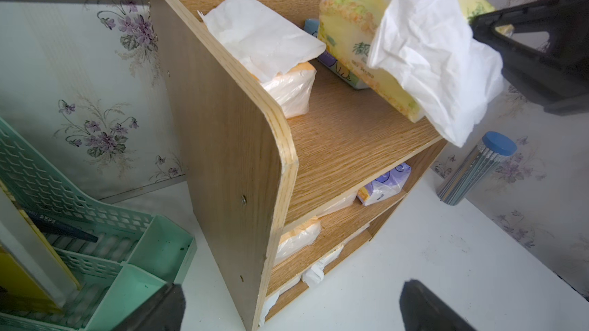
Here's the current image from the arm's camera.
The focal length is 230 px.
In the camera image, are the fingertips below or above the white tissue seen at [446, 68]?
Below.
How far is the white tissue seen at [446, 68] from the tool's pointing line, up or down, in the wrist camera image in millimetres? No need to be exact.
72 millimetres up.
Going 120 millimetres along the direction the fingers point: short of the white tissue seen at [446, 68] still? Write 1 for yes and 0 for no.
0
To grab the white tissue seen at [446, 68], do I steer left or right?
Right.
